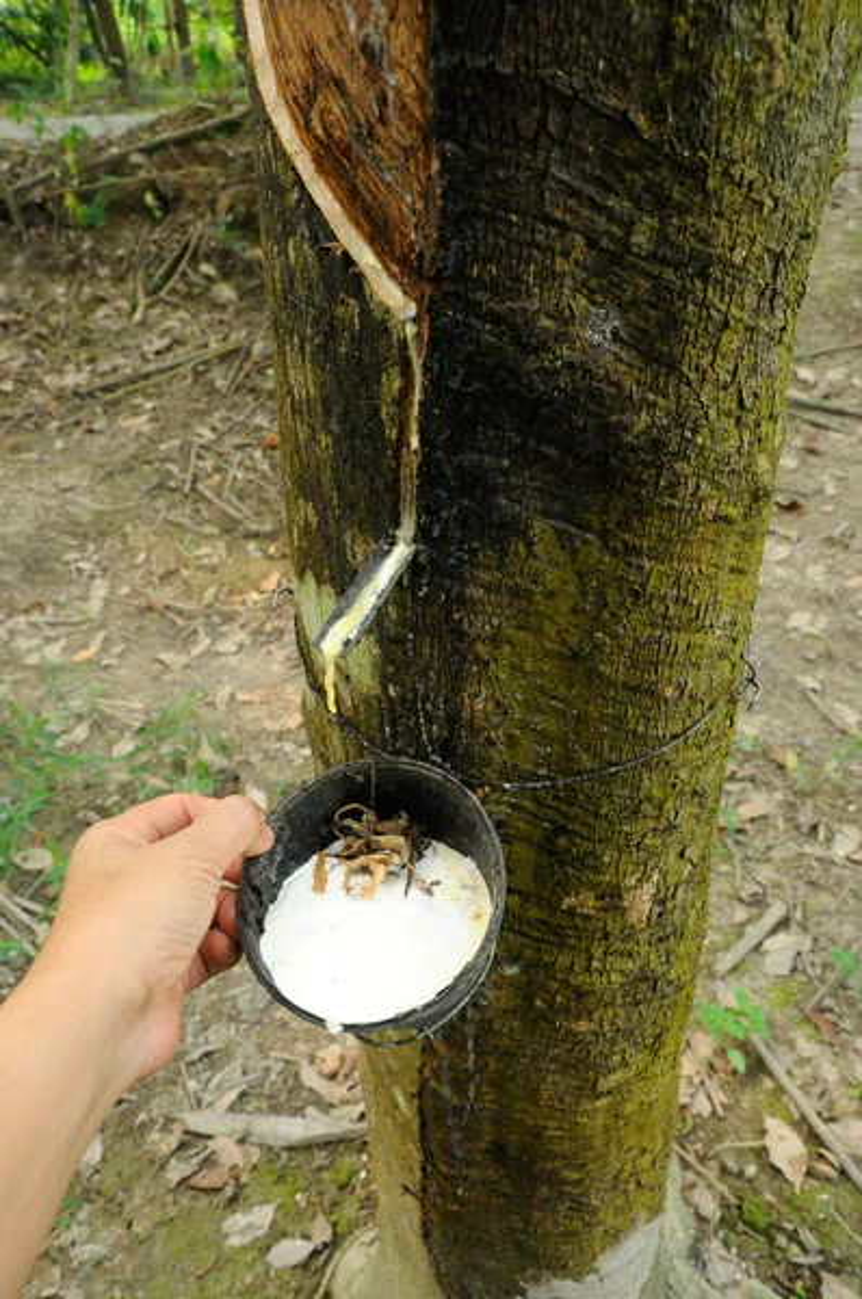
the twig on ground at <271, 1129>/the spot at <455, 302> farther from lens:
The twig on ground at <271, 1129>.
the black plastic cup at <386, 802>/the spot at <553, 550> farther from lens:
The black plastic cup at <386, 802>.
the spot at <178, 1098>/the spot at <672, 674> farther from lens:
The spot at <178, 1098>.
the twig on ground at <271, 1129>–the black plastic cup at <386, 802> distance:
59.1 cm.
